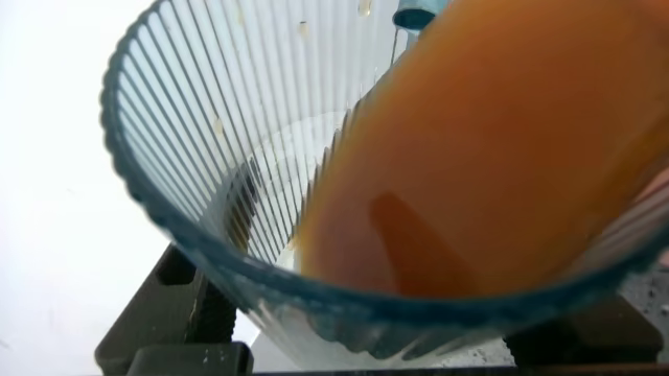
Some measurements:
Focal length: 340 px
the spot at pixel (x=31, y=70) z-depth:
11.2 inches.
the spot at pixel (x=37, y=66)/the spot at pixel (x=20, y=190) farther from lens:
The spot at pixel (x=20, y=190).
the spot at pixel (x=30, y=98) camera range:
11.6 inches.
the spot at pixel (x=73, y=25) to the spot at pixel (x=31, y=70) straight line:
2.4 inches.
front-most of the spot at pixel (x=21, y=357), the spot at pixel (x=73, y=25):
The spot at pixel (x=73, y=25).
depth reading for the spot at pixel (x=72, y=63):
11.0 inches.
